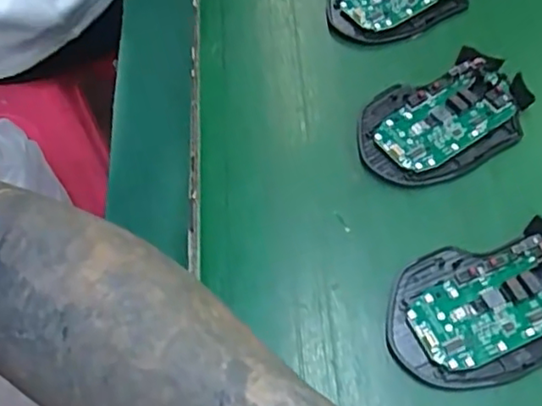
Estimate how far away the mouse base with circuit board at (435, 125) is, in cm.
39.7
